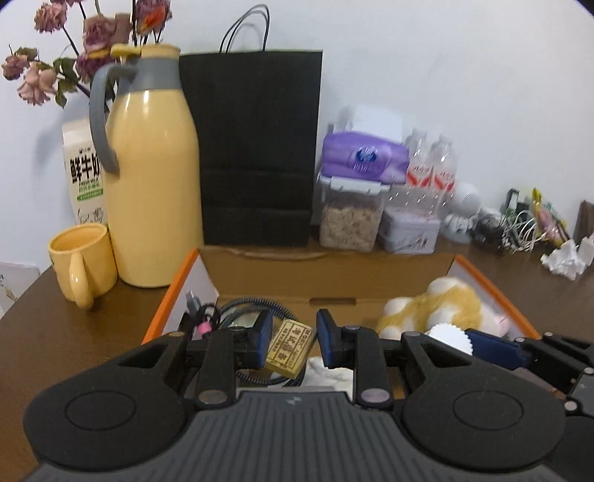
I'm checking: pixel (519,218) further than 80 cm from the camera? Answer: no
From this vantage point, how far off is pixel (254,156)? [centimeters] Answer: The depth is 41.5 cm.
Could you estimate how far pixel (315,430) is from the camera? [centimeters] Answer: Depth: 4.8 cm.
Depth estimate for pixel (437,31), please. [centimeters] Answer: Looks like 40.1 cm.
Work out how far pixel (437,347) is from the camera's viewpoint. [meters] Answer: I'd estimate 0.083 m.
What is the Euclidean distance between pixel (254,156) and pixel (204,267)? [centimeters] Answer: That's roughly 20.7 cm.
